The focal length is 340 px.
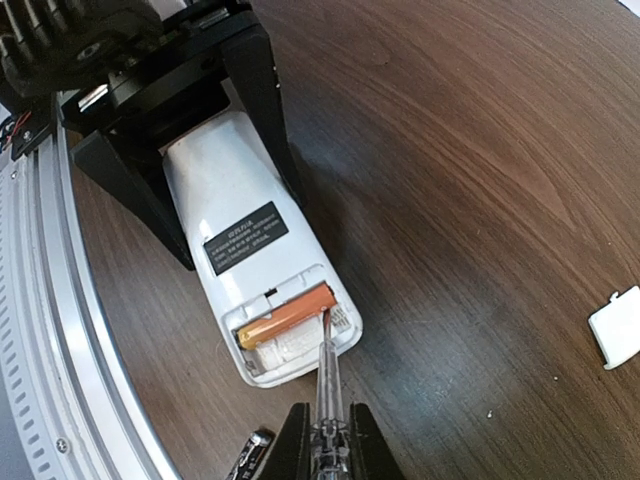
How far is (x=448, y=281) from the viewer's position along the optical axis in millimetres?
169

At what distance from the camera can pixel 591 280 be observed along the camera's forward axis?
6.17 inches

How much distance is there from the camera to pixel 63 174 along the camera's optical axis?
0.790 feet

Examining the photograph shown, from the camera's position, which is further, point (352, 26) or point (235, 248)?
point (352, 26)

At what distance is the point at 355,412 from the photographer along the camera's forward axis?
83mm

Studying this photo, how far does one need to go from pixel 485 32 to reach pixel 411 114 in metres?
0.142

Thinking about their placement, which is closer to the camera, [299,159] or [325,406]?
[325,406]

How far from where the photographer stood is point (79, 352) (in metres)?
0.174

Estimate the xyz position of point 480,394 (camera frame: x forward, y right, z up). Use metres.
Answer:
(0.144, 0.077, -0.078)

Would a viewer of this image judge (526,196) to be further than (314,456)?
Yes

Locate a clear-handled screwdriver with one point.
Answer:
(326, 380)

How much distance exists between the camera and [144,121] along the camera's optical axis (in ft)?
0.474

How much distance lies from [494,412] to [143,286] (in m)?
0.211

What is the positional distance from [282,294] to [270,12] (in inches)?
11.84

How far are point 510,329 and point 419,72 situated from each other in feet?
0.629

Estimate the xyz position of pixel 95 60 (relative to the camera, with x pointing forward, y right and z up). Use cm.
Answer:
(7.1, -6.5, 5.0)

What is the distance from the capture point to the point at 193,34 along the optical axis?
0.373 ft

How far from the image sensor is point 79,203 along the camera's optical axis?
0.224 meters
